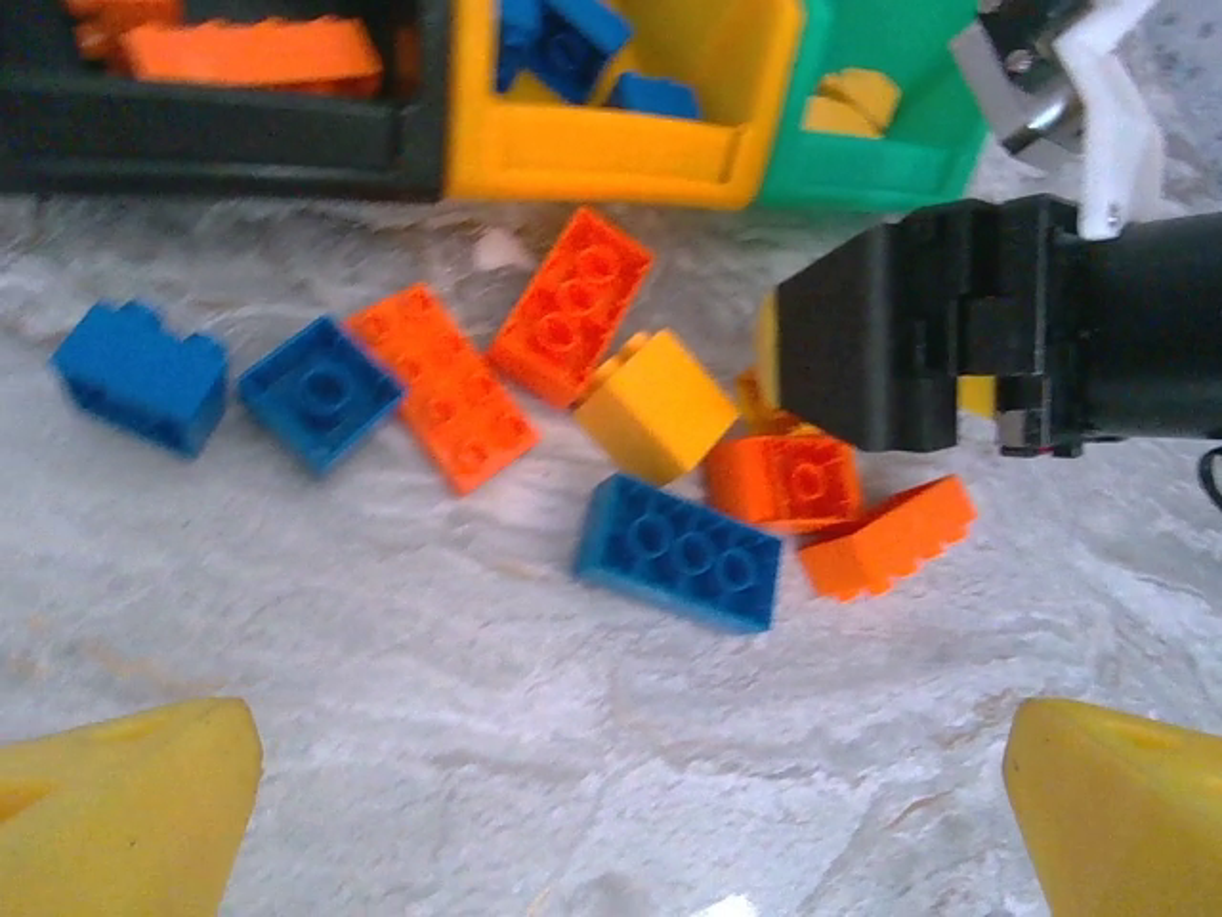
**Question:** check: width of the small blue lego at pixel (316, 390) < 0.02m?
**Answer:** No.

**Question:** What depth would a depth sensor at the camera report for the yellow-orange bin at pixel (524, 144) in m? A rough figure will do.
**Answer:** About 0.23m.

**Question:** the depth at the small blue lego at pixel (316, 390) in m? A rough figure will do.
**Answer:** About 0.20m.

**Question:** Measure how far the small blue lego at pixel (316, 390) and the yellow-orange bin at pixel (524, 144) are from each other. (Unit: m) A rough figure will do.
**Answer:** About 0.10m.

